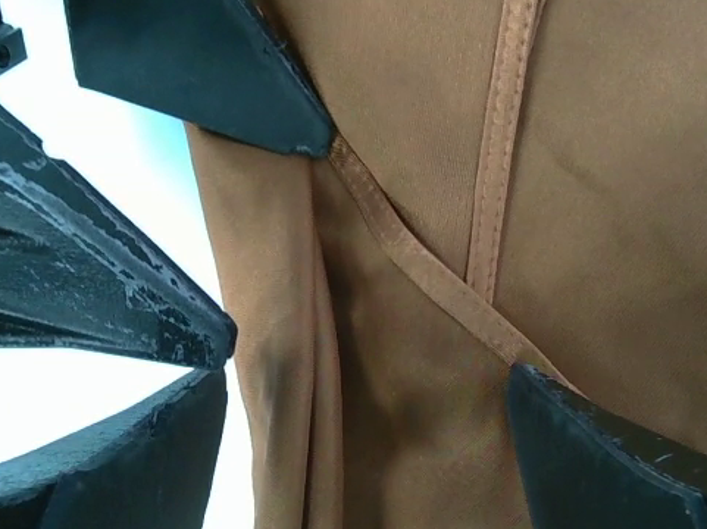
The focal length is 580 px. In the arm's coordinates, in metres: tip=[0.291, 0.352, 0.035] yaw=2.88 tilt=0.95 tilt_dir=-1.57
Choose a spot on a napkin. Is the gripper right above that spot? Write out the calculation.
Napkin: at (657, 204)
Spot straight below the gripper: (390, 363)
Offset right in the picture ≈ 0.072 m
Offset up in the picture ≈ 0.041 m
Picture right, in the arm's axes = (cos(yaw), sin(yaw)) = (cos(2.88), sin(2.88)) = (-0.966, 0.259)
Picture up, in the arm's axes = (-sin(yaw), cos(yaw)) = (-0.259, -0.966)
Move = offset right × picture right + offset up × picture up = 0.072 × (-0.966, 0.259) + 0.041 × (-0.259, -0.966) = (-0.080, -0.021) m
Goal = tip + move = (0.291, 0.352) + (-0.080, -0.021) = (0.211, 0.331) m
Distance to move = √((-0.080)² + (-0.021)²) = 0.083 m
Lined up (within 0.02 m)? 0.083 ≥ 0.02, so no
